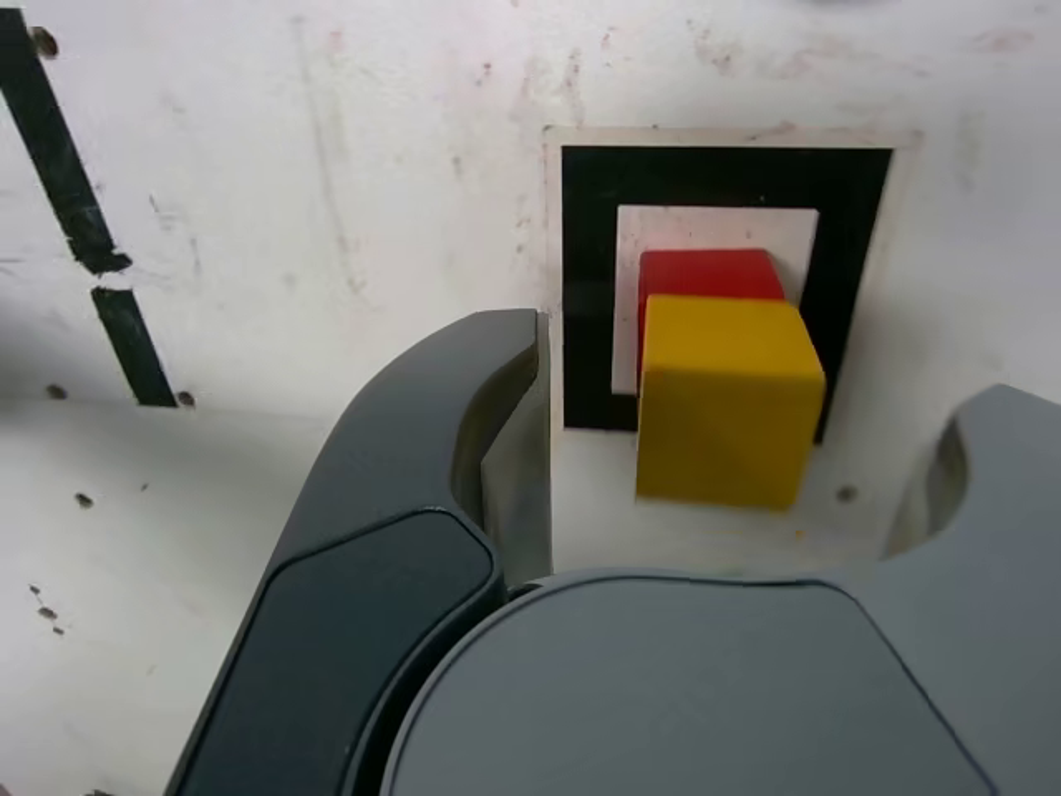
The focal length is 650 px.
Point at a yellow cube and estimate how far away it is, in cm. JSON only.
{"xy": [731, 372], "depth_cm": 14.5}
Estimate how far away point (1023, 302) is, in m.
0.203
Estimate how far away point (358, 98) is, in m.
0.200
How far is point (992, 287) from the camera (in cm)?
20.2
